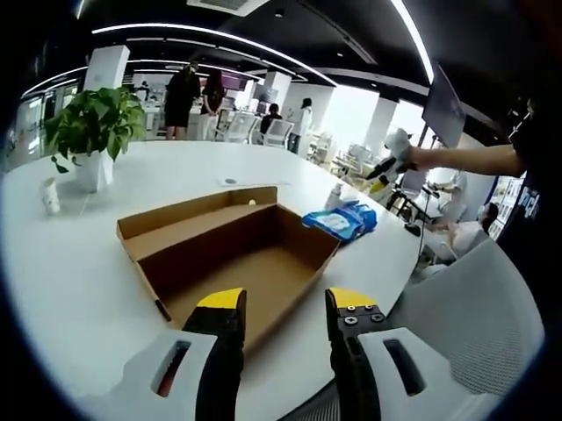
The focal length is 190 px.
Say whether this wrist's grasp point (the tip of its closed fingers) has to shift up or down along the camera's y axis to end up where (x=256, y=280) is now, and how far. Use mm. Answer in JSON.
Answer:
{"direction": "down", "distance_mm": 75}

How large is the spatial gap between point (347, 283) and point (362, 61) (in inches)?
197.65

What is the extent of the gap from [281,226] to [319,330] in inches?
8.59

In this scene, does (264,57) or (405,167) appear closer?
(405,167)

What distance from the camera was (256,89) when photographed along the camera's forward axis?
132.63 inches

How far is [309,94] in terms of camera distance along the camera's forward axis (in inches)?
220.26

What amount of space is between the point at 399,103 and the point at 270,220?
5454mm

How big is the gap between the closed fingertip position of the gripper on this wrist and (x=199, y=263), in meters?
0.202

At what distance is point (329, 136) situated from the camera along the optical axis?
4730mm

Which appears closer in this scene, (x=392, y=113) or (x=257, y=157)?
(x=257, y=157)

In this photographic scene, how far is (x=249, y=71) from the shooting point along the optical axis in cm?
577.7

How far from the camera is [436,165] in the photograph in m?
0.365

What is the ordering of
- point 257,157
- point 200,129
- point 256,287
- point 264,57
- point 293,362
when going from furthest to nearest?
1. point 264,57
2. point 200,129
3. point 257,157
4. point 256,287
5. point 293,362

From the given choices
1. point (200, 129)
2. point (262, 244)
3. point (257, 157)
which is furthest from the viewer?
point (200, 129)

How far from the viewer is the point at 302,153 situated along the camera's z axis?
4.260 m

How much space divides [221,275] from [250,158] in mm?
741

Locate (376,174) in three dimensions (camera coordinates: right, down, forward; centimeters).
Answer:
(27.0, -10.3, 51.5)

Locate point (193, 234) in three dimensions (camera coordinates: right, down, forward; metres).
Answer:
(-0.137, 0.038, 0.244)

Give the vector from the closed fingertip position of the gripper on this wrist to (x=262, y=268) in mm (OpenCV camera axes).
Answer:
(-44, 62, 208)

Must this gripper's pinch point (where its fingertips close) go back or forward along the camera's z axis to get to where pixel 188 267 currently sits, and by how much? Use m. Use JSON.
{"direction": "forward", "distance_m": 0.123}

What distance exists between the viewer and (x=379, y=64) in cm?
295.3

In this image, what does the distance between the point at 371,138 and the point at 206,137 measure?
4.166 meters

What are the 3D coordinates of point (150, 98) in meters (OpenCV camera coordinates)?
(-4.077, -3.274, 3.635)

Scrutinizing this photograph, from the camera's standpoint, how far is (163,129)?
7.186 feet

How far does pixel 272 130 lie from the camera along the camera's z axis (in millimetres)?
3087

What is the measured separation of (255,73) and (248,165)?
7.370 meters

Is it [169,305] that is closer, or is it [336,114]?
[169,305]
